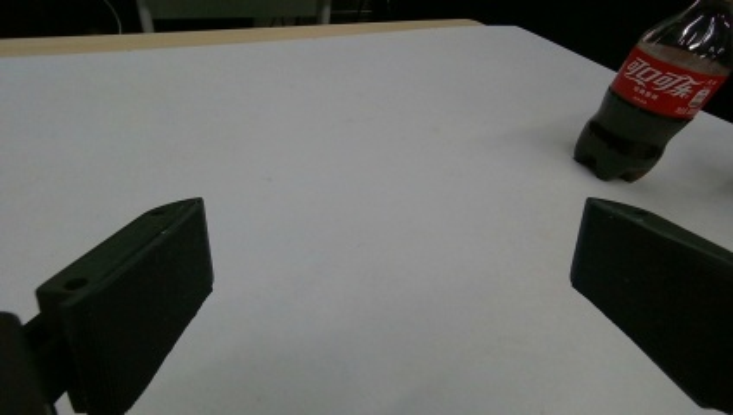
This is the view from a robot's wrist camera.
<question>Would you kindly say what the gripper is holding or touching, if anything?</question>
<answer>Nothing at the moment.</answer>
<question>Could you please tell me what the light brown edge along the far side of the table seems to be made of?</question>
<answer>It seems to be made of wood.</answer>
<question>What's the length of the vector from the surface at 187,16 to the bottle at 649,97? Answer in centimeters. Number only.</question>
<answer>168.9</answer>
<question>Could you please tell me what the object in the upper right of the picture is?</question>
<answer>It is a bottle of dark cola with a red label.</answer>
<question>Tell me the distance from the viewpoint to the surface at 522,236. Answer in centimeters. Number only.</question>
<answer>25.4</answer>
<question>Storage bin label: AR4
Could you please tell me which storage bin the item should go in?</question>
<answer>The item should go in storage bin AR4.</answer>
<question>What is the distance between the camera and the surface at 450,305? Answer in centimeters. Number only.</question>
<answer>20.3</answer>
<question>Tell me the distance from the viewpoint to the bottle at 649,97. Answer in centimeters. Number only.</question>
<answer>27.4</answer>
